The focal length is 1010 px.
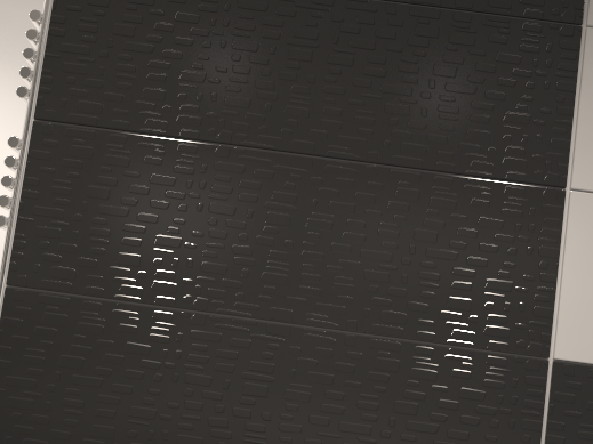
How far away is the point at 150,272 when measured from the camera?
1647mm

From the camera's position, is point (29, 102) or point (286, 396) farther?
point (29, 102)

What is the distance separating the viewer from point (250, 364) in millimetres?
1630

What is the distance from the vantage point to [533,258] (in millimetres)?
1661

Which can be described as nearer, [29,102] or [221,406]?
[221,406]

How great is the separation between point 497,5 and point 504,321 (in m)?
0.53

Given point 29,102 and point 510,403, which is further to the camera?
point 29,102

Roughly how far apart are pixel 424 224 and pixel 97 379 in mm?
588

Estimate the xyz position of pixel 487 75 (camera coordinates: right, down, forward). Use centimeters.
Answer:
(32, -24, 170)

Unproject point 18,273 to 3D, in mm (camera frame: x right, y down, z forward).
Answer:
(-454, 84, 1643)

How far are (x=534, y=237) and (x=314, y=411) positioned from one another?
455mm

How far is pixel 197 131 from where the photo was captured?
1.68m

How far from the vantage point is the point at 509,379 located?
1635mm

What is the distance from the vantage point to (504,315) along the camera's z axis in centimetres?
165

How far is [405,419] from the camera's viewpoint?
5.33 feet

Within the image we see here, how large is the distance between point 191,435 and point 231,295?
23 cm

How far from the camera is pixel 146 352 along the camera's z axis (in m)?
1.63

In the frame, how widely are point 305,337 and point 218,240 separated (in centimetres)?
21

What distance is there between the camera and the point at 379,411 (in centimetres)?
162

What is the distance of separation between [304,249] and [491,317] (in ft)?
1.06

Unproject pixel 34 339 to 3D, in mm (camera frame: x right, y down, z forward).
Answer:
(-424, 191, 1629)
